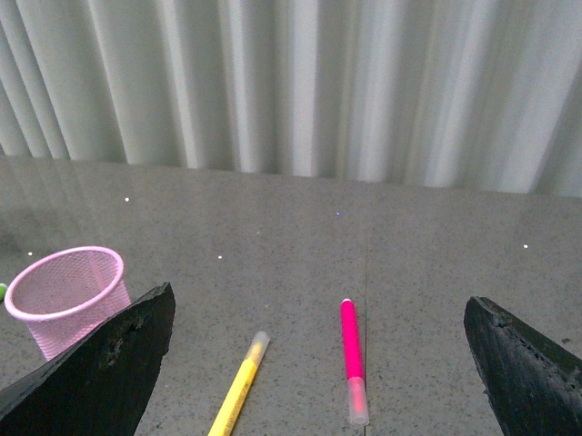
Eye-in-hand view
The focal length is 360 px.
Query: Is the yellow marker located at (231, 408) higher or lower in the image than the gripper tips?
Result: The yellow marker located at (231, 408) is lower in the image.
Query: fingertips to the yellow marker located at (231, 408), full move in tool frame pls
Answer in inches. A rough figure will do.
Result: It's 2 in to the left, 8 in down and 4 in forward in the gripper's frame.
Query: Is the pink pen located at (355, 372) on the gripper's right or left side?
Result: My answer: right.
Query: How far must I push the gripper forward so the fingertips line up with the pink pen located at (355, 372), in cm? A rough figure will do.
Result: 14 cm ahead.
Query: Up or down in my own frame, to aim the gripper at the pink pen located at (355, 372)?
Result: In the gripper frame, pointing straight at the pink pen located at (355, 372) requires the gripper to move down.
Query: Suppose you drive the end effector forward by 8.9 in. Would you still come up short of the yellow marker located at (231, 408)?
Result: no
